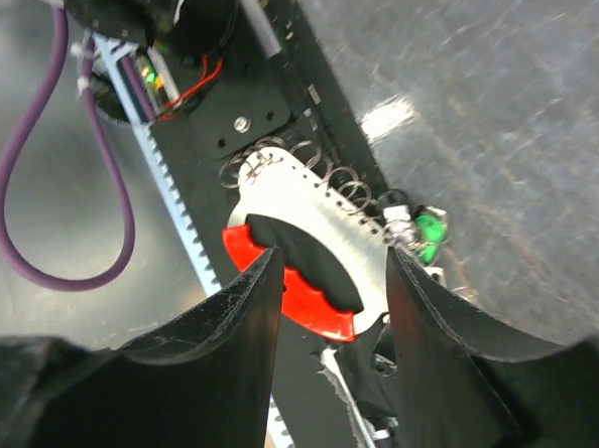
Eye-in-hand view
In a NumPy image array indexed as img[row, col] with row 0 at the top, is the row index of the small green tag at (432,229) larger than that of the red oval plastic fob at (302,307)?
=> No
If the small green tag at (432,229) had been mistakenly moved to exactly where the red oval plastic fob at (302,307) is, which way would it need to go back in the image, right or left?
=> Right
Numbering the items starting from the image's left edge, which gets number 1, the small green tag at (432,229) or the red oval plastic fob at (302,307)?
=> The red oval plastic fob
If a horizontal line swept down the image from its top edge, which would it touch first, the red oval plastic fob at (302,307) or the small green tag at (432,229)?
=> The small green tag
